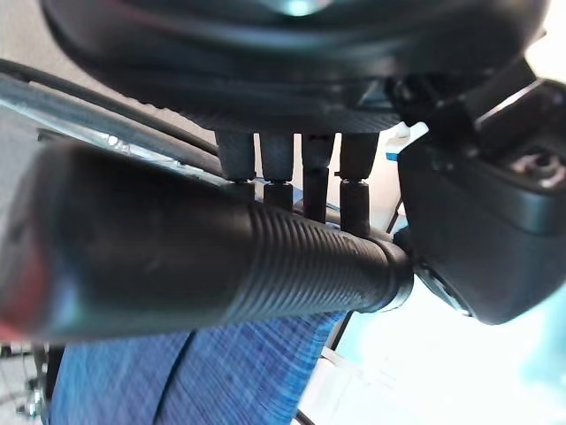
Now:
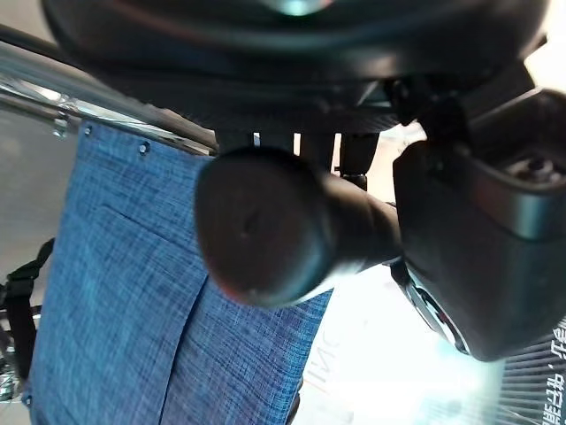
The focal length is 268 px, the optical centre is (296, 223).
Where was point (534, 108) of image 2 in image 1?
on the gripper
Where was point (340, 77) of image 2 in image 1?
on the gripper
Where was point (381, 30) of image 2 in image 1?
on the gripper
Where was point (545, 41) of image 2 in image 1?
on the gripper
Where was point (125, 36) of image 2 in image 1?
on the gripper
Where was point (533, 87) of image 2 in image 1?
on the gripper
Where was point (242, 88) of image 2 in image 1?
on the gripper
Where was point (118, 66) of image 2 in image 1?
on the gripper
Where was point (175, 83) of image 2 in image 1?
on the gripper
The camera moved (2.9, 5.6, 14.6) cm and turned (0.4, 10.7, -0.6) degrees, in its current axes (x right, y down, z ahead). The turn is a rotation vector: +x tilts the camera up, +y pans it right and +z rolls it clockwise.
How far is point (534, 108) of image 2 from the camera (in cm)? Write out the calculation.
Match in image 1: it moves with the camera, so can't triangulate
Estimated depth ~ 4.7 cm
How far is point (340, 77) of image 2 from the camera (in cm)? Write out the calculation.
Match in image 1: it moves with the camera, so can't triangulate
Estimated depth ~ 4.8 cm
